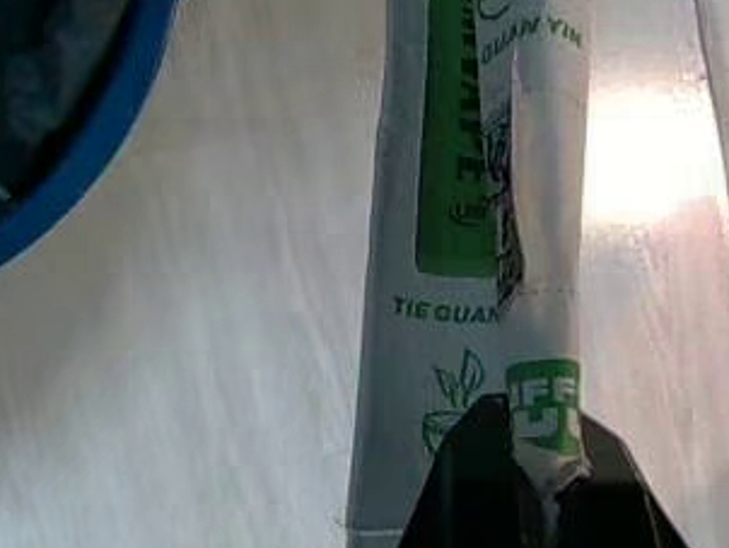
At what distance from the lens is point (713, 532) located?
2.414ft

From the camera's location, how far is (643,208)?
0.692m

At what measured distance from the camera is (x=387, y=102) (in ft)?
0.506

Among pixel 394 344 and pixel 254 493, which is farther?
pixel 254 493

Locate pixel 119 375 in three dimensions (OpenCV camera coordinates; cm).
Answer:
(-14.2, 6.0, 58.8)

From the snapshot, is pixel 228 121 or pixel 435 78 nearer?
pixel 435 78

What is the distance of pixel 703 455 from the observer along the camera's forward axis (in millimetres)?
728

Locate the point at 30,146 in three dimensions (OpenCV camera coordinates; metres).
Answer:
(-0.116, -0.044, 0.354)

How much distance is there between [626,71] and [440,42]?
1.868 feet

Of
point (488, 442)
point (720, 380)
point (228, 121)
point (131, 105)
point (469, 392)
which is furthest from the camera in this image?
point (720, 380)

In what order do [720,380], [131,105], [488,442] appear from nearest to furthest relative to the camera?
[488,442] < [131,105] < [720,380]

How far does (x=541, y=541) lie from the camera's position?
80mm

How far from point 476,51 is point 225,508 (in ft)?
1.690

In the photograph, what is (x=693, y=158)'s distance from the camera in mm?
704

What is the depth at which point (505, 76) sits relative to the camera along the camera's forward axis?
0.119m

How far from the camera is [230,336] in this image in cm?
60.6

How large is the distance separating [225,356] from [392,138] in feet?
1.541

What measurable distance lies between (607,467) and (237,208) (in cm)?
52.5

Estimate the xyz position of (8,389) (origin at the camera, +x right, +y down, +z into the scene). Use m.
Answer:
(-0.199, 0.066, 0.569)

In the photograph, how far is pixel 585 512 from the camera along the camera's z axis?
8.2cm

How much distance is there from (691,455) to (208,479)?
36.1 cm

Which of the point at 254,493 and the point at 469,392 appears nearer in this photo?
the point at 469,392

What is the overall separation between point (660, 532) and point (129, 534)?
0.559 m
